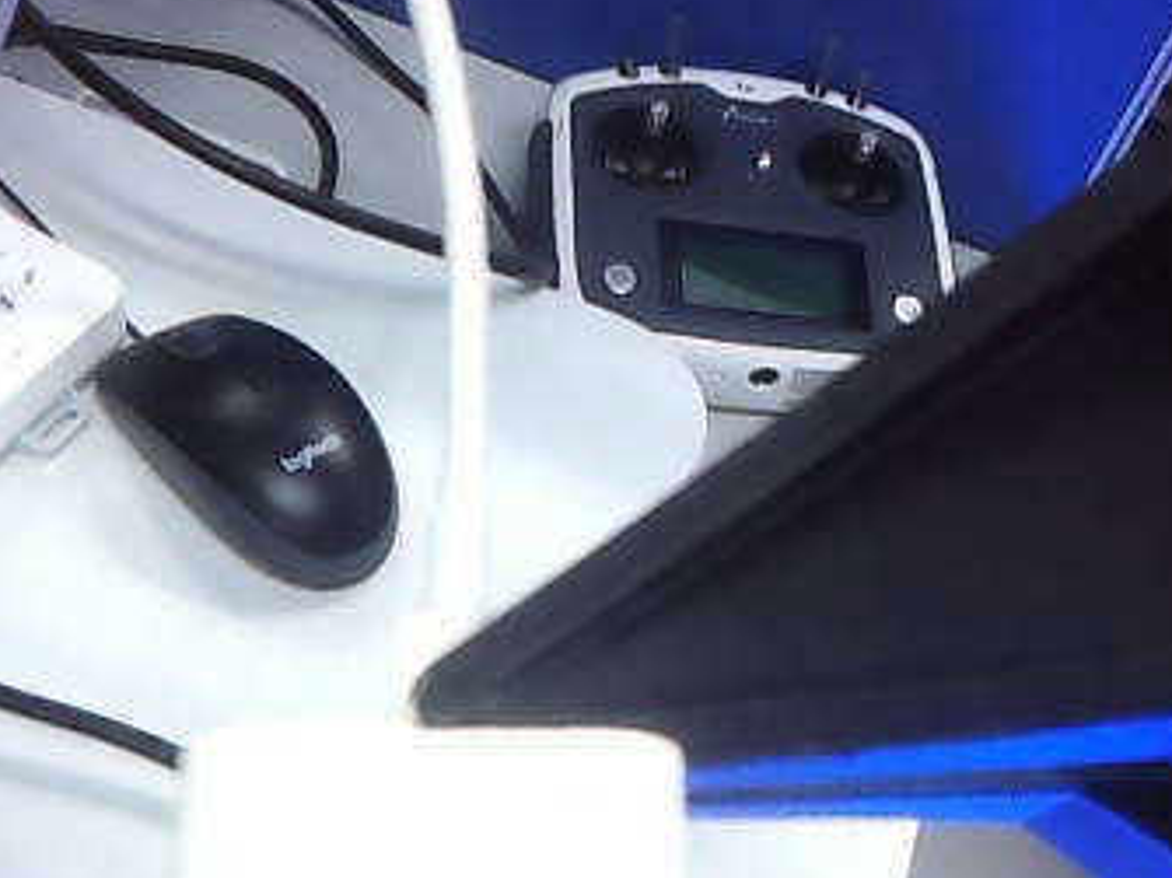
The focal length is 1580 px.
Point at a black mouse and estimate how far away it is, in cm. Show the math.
Position in the image: (246, 421)
Edges: (159, 334), (384, 559)
Apparent size = √((384 - 159)² + (559 - 334)²) = 318 px
True size ≈ 10.0 cm
Distance from the camera = focal length × true size / apparent size = 1580 × 10.0 / 318 = 49.7 cm
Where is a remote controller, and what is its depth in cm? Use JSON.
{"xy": [757, 218], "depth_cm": 64.0}
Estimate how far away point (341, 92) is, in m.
0.71
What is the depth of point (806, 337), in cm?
61.6
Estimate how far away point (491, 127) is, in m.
0.71
